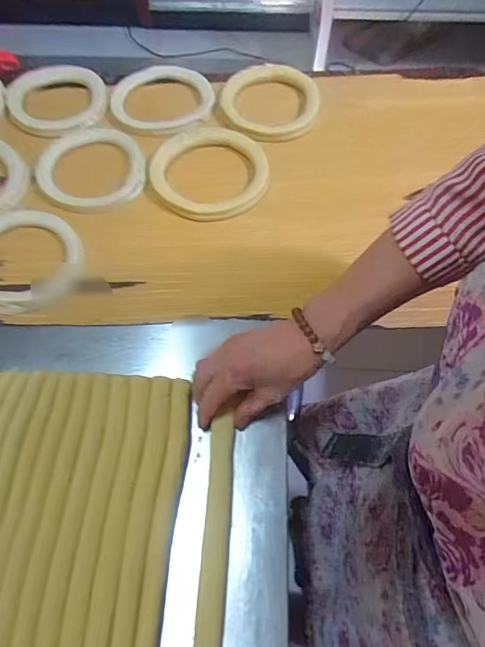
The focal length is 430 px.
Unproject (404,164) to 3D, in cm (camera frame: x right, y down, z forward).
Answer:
(23.4, -22.8, 62.2)

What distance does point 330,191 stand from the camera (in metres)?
0.582

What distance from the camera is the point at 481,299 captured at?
20.4cm

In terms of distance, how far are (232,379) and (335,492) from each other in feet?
0.699

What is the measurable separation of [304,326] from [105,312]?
23.7cm

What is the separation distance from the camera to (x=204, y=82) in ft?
2.224

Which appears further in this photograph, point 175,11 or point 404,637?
point 175,11

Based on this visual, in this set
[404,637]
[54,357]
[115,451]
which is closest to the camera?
[404,637]

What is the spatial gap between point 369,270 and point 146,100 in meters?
0.519

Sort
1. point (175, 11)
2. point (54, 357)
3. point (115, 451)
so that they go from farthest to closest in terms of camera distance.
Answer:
point (175, 11), point (54, 357), point (115, 451)

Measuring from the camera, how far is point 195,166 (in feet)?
1.935

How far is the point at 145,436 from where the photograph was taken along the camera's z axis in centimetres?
42.0

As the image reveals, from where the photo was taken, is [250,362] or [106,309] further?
[106,309]

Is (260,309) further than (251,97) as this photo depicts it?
No

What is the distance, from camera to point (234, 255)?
527 mm

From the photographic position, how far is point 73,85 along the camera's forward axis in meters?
0.675

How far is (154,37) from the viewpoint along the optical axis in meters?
2.191

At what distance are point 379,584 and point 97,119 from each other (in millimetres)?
657

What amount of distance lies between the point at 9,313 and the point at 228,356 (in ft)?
0.892

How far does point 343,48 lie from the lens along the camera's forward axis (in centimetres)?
234.5

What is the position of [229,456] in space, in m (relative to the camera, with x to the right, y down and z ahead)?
(-0.013, 0.129, 0.422)

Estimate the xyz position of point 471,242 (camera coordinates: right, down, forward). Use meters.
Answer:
(0.171, -0.060, 0.321)

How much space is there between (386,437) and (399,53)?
2559 millimetres
